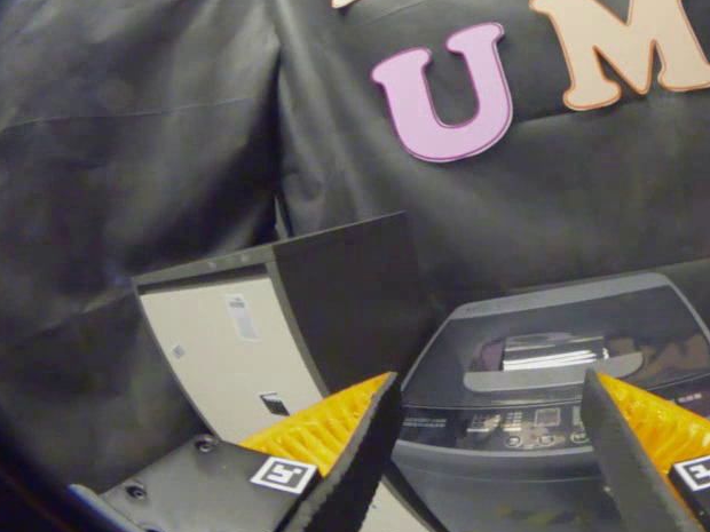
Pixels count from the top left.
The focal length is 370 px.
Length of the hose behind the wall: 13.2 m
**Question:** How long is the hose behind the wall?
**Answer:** 13.2 m

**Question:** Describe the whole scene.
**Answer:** A dark top-loading washing machine stands beside a tilted-looking box with a cream front and dark sides. Behind them hangs wrinkled black sheeting with large cut-out letters, including a purple U and a peach M. Two gripper fingers with yellow-orange inserts and black-and-white markers reach in from the bottom.

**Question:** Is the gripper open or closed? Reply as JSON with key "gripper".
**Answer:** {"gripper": "open"}

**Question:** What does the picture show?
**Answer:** An open gripper with black and yellow-orange fingers faces a dark top-loading washing machine and a cream-fronted, dark-sided box, with black sheeting behind them.

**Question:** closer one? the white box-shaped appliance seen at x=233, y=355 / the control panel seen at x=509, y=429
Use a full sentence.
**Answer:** In the depth comparison of the white box-shaped appliance seen at x=233, y=355 and the control panel seen at x=509, y=429, the closer one is the control panel.

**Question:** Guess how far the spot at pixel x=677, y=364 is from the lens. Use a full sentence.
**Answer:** Measured from the camera, the spot at pixel x=677, y=364 is 241 mm away.

